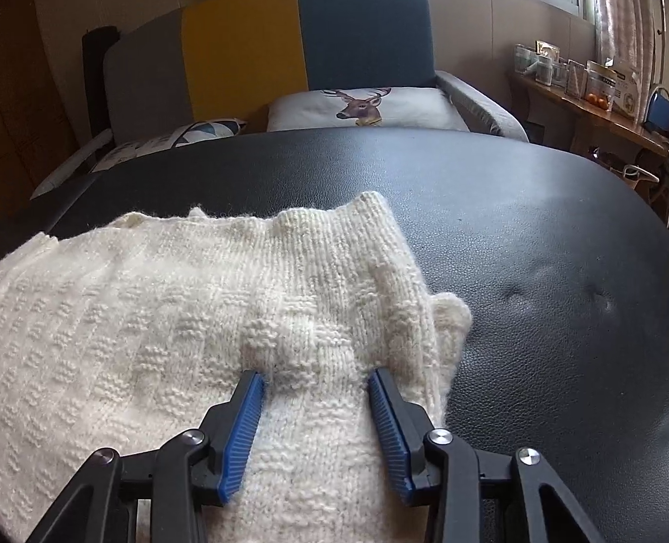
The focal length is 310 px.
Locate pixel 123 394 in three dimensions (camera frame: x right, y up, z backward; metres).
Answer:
(-0.093, -0.053, -0.106)

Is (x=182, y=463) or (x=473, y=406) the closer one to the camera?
(x=182, y=463)

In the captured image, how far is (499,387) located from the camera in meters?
0.140

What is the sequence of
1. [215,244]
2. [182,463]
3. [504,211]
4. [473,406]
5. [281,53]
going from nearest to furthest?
[182,463], [473,406], [215,244], [504,211], [281,53]

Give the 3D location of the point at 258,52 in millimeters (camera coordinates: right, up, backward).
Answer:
(-211, 665, -739)

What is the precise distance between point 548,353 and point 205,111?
3.436ft

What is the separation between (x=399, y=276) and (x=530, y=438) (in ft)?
0.359

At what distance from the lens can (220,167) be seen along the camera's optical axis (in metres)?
0.353

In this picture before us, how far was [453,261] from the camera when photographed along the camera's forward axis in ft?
0.684

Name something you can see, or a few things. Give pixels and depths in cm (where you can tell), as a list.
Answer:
- deer cushion [362, 105]: 67.6 cm
- sofa [302, 44]: 72.9 cm
- cluttered wooden shelf [599, 105]
- sweater [145, 321]: 13.3 cm

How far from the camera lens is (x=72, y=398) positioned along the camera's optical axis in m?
0.097

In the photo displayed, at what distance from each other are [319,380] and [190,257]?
0.380 ft

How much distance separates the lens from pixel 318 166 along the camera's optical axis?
1.060 feet

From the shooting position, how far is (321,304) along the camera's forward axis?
0.467 ft

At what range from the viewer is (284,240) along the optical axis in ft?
0.593

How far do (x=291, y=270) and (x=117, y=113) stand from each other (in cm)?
118.2

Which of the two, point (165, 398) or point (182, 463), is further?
point (165, 398)

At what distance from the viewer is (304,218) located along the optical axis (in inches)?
7.54
